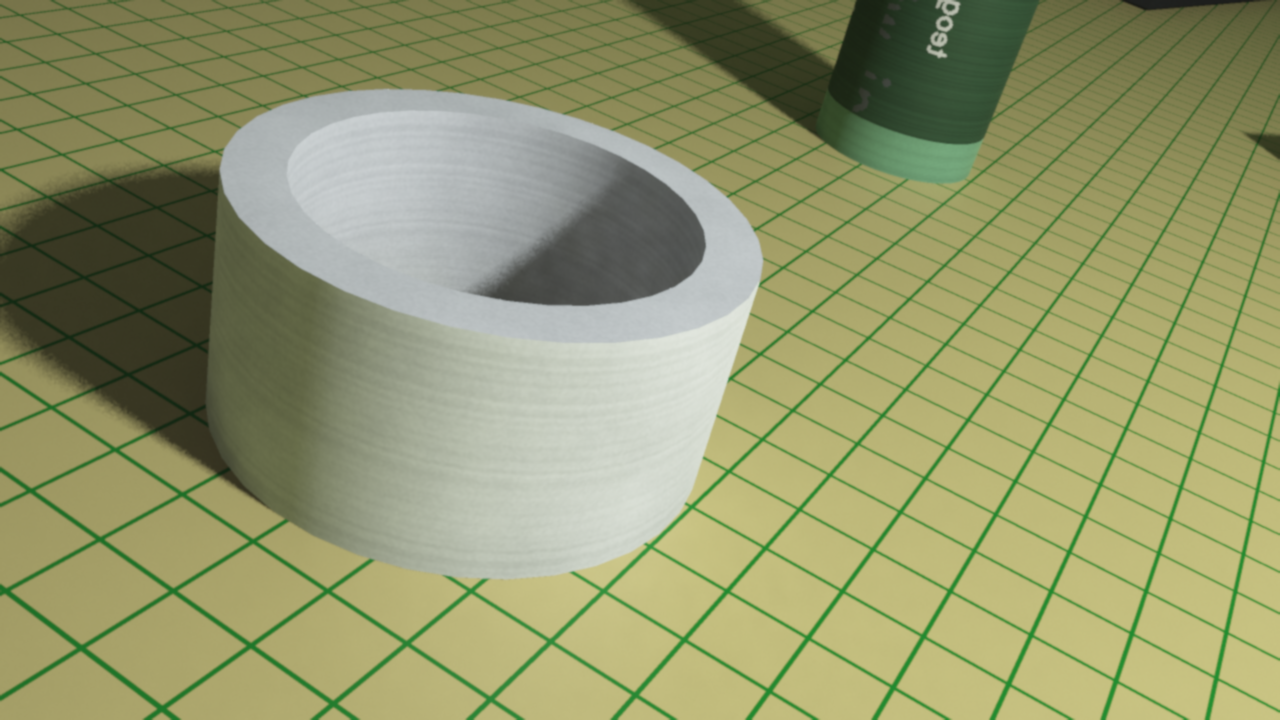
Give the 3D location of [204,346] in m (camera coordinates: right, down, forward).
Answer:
(-0.087, -0.003, 0.243)

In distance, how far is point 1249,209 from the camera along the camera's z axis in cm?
48.8

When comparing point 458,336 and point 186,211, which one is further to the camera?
point 186,211

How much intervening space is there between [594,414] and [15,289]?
0.13 metres

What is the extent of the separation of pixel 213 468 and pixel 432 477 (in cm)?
4.6

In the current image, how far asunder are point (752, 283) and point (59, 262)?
0.15m

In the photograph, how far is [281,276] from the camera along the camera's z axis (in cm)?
18.7

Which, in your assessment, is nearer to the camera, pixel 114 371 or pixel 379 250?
pixel 114 371

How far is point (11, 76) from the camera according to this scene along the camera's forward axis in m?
0.33

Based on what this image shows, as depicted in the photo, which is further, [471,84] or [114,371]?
[471,84]

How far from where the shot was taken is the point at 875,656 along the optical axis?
0.21 meters

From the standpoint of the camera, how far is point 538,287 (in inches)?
10.70

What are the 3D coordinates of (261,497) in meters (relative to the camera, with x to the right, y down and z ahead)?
(-0.065, 0.024, 0.209)

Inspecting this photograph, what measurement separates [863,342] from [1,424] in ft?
0.65

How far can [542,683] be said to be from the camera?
0.620 ft

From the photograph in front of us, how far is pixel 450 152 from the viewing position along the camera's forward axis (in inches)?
10.01

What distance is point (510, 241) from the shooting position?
0.27 meters

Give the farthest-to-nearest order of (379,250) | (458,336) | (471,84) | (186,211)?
1. (471,84)
2. (186,211)
3. (379,250)
4. (458,336)

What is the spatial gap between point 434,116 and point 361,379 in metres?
0.08

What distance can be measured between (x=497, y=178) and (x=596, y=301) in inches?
1.33

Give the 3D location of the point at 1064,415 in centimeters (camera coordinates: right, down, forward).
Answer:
(10.6, 1.4, 30.4)

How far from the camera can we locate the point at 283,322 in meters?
0.19

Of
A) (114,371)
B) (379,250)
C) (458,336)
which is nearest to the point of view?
(458,336)
